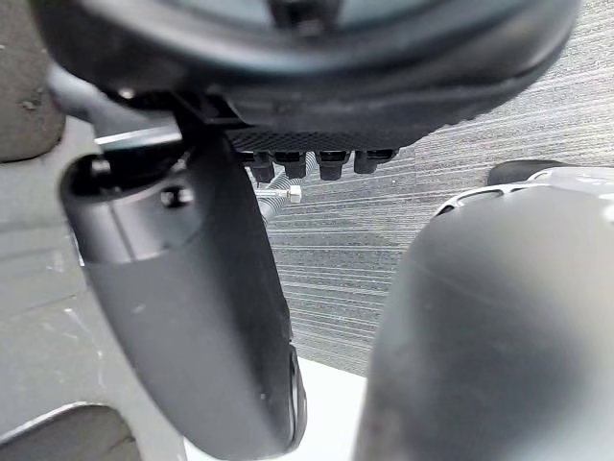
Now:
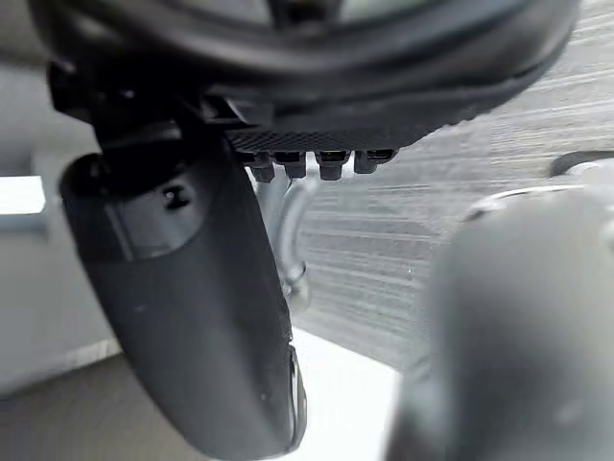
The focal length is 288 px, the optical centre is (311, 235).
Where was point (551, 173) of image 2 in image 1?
[488, 181]
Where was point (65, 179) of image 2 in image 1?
on the gripper
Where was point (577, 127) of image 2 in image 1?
[506, 138]
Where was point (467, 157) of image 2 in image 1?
[414, 170]
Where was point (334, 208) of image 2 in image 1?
[298, 225]
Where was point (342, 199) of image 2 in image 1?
[305, 215]
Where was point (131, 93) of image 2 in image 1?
on the gripper
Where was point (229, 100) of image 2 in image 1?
on the gripper
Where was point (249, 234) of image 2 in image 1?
on the gripper
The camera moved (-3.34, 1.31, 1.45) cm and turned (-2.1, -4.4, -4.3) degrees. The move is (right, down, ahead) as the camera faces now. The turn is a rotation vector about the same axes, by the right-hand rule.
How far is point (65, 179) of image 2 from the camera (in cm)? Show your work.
Match in image 1: it moves with the camera, so can't triangulate
Estimated depth ≈ 4.7 cm
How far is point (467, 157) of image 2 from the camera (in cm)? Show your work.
Match in image 1: (414, 170)
Lens distortion: small
With the camera's turn undone = (414, 170) rotated by (2.1, 4.4, 4.3) degrees = (446, 166)
Disparity in x = 446 - 467 = -21 px
Pixels from centre = 446 - 311 = 135 px
Depth = (focal length * move right - pixels from centre * move ahead) / disparity = (288 * (-3.34) - 135 * 1.45) / (-21) = (-961.92 - 195.75) / (-21) = -1157.67 / (-21) = 55.1 cm
